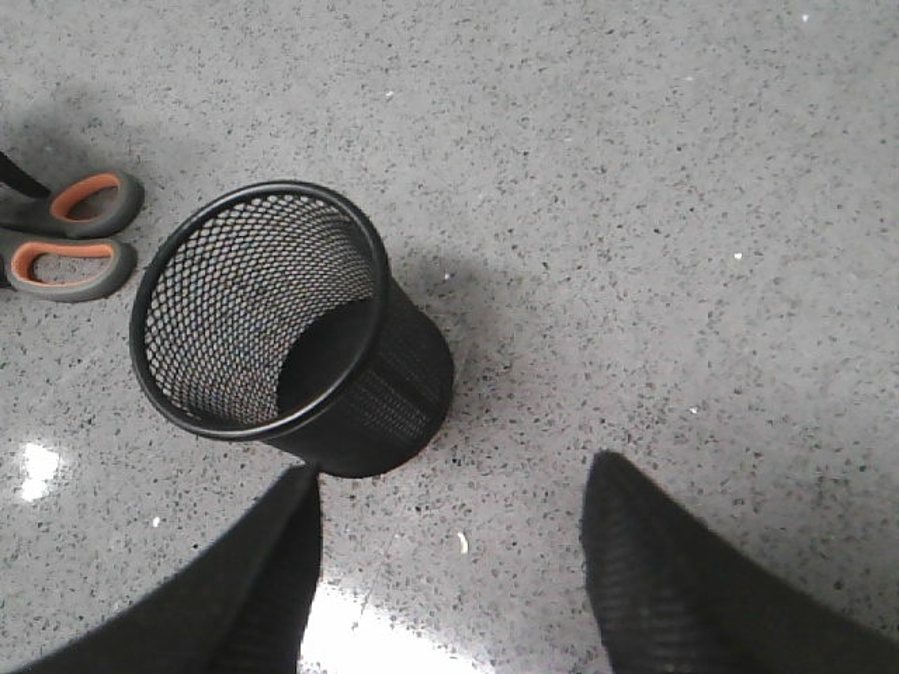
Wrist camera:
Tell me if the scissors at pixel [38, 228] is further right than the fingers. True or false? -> false
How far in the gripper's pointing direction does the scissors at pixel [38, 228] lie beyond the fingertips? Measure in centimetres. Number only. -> 27.8
